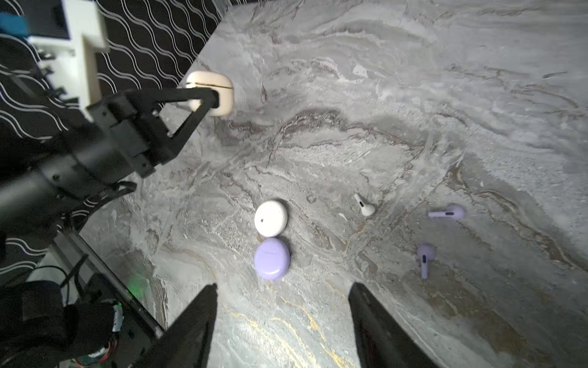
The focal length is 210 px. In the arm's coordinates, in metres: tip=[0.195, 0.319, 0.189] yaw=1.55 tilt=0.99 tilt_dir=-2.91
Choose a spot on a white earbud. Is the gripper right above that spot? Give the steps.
White earbud: pixel (368, 208)
Going straight down, the gripper lands at: (334, 293)
Offset right in the picture ≈ 0.054 m
Offset up in the picture ≈ 0.088 m
Picture right, in the arm's axes = (cos(yaw), sin(yaw)) = (cos(1.55), sin(1.55)) = (0.021, 1.000)
Picture up, in the arm's axes = (-sin(yaw), cos(yaw)) = (-1.000, 0.021)
Move = offset right * picture right + offset up * picture up = 0.054 * (0.021, 1.000) + 0.088 * (-1.000, 0.021) = (-0.087, 0.056) m
Target = tip + move = (0.195, 0.319) + (-0.087, 0.056) = (0.108, 0.375) m
Distance to move = sqrt((-0.087)^2 + 0.056^2) = 0.103 m
Lined up (within 0.02 m)? 0.103 >= 0.02, so no
